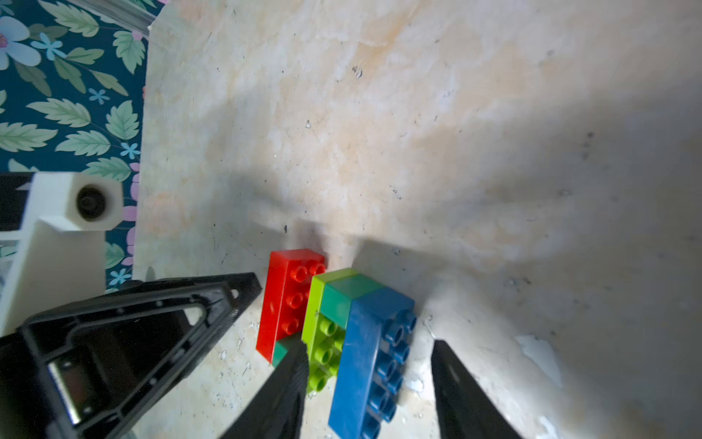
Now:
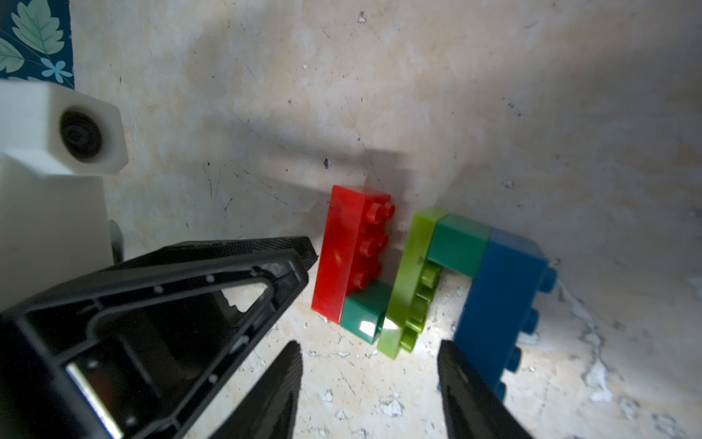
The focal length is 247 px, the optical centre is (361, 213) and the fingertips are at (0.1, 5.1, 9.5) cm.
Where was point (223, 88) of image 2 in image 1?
[226, 169]
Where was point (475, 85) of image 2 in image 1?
[373, 175]
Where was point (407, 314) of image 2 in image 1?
[309, 356]
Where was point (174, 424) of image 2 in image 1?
[119, 416]
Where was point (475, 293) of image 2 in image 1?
[347, 342]
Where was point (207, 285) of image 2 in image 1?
[156, 308]
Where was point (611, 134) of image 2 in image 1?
[455, 216]
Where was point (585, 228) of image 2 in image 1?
[446, 290]
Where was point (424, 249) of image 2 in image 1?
[318, 304]
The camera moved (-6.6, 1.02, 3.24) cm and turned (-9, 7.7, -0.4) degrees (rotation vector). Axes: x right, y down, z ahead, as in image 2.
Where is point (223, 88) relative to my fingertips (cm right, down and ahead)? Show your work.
Match in image 1: (226, 169)
Lens distortion: small
Without the rotation = (226, 169) rotated by (9, -7.7, 0.4) degrees = (172, 120)
Parallax in x = 172 - 223 = -51 px
Pixels from centre = 172 - 361 = -189 px
Depth = (focal length * move right - pixels from centre * move ahead) / parallax = (247 * (-6.6) - (-189) * 3.24) / (-51) = (-1630.2 - (-612.36)) / (-51) = -1017.84 / (-51) = 20.0 cm
Right of the camera: about -11.3 cm
Down from the camera: about -9.5 cm
Offset = (right, down, depth) - fingertips = (-11.3, -9.5, 20.0) - (0.1, 5.1, 9.5) = (-11.4, -14.6, 10.5) cm
Between the fingers? no
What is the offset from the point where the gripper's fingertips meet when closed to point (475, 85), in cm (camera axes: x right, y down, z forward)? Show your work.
Match in image 1: (373, 175)
Lens distortion: small
Without the rotation = (373, 175) rotated by (9, -7.7, 0.4) degrees = (340, 134)
Parallax in x = 340 - 475 = -135 px
Pixels from centre = 340 - 361 = -21 px
Depth = (focal length * move right - pixels from centre * move ahead) / parallax = (247 * (-6.6) - (-21) * 3.24) / (-135) = (-1630.2 - (-68.04)) / (-135) = -1562.16 / (-135) = 11.6 cm
Right of the camera: about 5.3 cm
Down from the camera: about -5.6 cm
Offset = (right, down, depth) - fingertips = (5.3, -5.6, 11.6) - (0.1, 5.1, 9.5) = (5.2, -10.7, 2.1) cm
Between the fingers? no
